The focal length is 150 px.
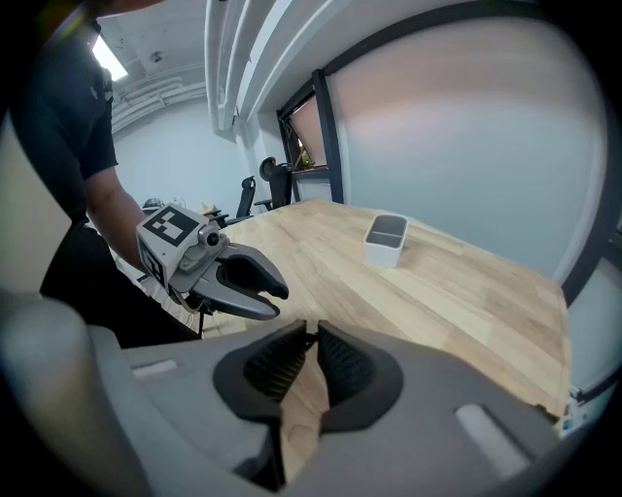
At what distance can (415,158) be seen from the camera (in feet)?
2.199

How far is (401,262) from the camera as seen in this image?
13.63 inches

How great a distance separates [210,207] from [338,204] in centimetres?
235.9

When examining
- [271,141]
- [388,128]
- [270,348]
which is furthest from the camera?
[271,141]

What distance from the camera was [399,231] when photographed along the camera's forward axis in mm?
371

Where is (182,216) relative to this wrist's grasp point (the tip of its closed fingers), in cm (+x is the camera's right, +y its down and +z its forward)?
(-15.9, -9.2, 4.2)

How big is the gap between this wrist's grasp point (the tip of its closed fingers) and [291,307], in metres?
0.207

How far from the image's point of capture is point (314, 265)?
0.404m

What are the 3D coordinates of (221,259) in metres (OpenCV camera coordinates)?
(-0.122, 0.016, 0.177)

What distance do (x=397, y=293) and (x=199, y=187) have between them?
293.5cm

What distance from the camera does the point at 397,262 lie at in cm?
32.8

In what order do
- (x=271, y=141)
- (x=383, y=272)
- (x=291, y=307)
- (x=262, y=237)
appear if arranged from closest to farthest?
(x=291, y=307) → (x=383, y=272) → (x=262, y=237) → (x=271, y=141)

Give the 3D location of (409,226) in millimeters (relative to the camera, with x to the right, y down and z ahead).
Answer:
(369, -79, 491)

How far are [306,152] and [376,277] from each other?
185.8cm

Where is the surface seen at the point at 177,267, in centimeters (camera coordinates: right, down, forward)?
(-15.6, 2.3, 13.3)

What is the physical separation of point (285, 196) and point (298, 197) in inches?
38.81

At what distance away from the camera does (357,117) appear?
0.837m

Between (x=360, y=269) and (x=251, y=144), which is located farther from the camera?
(x=251, y=144)

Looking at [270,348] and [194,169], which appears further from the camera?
[194,169]

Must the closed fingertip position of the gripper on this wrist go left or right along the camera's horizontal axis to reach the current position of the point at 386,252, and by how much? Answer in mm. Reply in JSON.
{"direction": "right", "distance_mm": 182}

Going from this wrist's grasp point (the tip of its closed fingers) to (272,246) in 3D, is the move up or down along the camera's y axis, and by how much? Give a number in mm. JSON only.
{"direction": "up", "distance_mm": 59}

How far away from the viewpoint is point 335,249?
0.452m

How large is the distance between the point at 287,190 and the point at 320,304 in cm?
121.6

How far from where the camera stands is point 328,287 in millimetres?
326

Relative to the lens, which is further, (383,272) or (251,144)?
(251,144)

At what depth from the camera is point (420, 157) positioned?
2.113 feet

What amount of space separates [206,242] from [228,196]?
2688mm
